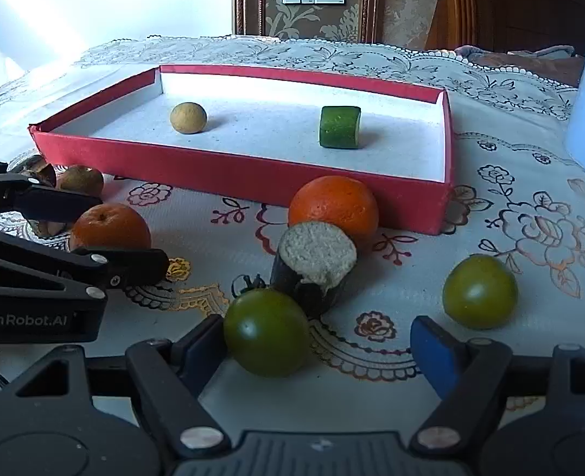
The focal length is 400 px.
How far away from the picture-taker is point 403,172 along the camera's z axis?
10.74 inches

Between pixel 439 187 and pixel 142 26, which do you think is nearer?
pixel 439 187

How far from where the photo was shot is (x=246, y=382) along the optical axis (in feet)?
0.482

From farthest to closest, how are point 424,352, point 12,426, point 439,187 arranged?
point 439,187 > point 424,352 > point 12,426

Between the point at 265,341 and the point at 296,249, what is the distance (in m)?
0.045

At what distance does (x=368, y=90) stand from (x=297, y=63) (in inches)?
8.59

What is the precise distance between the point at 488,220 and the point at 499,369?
0.177 m

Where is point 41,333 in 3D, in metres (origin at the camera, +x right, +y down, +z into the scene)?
(-0.080, 0.031, 0.109)

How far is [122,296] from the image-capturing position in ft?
0.599

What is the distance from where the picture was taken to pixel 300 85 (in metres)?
0.374

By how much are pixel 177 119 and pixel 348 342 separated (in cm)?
23.9

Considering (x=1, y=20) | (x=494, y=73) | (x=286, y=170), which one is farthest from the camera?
(x=1, y=20)

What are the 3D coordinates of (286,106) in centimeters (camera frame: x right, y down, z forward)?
(-0.6, -12.5, 37.3)

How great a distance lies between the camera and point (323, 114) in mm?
281

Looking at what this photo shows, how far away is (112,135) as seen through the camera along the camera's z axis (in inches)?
13.10

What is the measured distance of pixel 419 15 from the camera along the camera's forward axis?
1085 mm

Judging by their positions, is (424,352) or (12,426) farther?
(424,352)

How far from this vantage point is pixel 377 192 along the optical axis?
0.689 ft

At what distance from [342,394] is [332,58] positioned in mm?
515

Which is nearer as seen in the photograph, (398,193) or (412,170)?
(398,193)

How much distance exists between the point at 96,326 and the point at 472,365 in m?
0.117

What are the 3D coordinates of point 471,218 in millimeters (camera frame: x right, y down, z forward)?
(110, -11, 231)

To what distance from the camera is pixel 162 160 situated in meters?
0.244
